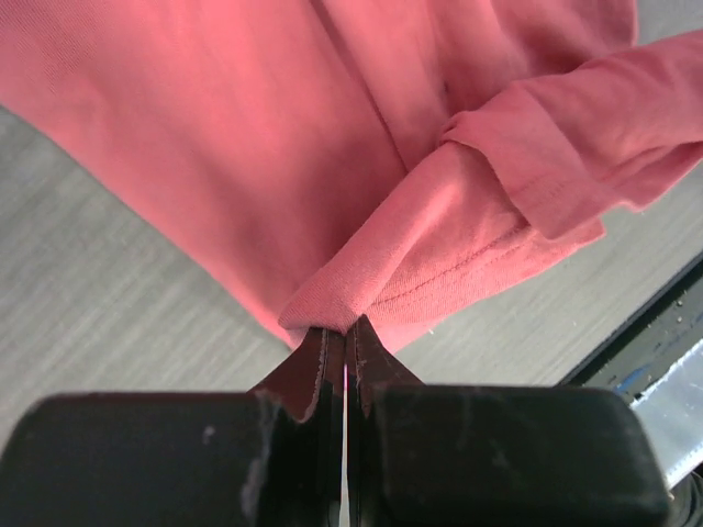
From where the picture was taken, the spot at (636,194) is about 16.6 centimeters away.
The spot at (576,339) is at a depth of 34.9 centimeters.
Along the camera's viewing axis, the spot at (465,148) is 15.0 centimeters out.
The z-distance from the camera to the spot at (401,111) is 16.6 centimeters.
